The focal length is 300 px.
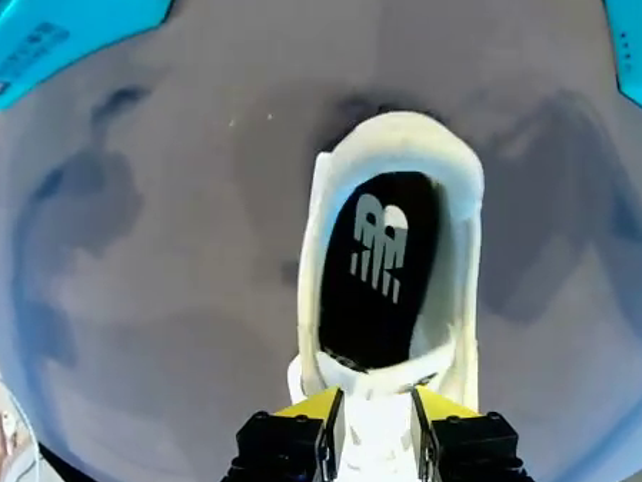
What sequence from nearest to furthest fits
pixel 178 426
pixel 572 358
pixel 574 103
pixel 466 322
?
pixel 466 322 → pixel 574 103 → pixel 572 358 → pixel 178 426

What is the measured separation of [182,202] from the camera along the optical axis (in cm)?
20.7

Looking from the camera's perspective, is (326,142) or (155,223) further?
(155,223)

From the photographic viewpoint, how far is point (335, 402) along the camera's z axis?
3.86 inches

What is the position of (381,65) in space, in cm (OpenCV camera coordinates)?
(3.4, -12.1, 17.7)

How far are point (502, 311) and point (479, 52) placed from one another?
201mm

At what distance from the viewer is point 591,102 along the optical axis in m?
0.158

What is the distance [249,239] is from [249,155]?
0.058 meters

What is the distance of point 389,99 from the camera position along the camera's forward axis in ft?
0.594

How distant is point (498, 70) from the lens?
0.167 m

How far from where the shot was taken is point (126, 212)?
21.3 centimetres

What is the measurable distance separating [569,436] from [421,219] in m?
0.353

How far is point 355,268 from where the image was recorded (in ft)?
0.530

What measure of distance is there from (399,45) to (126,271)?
0.273m

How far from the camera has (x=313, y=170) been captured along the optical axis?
194mm

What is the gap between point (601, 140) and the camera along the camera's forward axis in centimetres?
16.2

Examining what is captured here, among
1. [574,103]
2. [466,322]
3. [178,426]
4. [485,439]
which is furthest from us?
[178,426]

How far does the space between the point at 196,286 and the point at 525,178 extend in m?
0.258

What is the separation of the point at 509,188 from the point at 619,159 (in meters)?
0.135

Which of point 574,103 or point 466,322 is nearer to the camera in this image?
point 466,322

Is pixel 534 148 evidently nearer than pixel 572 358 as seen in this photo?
Yes

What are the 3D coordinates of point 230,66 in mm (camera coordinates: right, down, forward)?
(-70, -127, 187)

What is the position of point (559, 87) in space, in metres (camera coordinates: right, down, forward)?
(0.179, -0.133, 0.161)
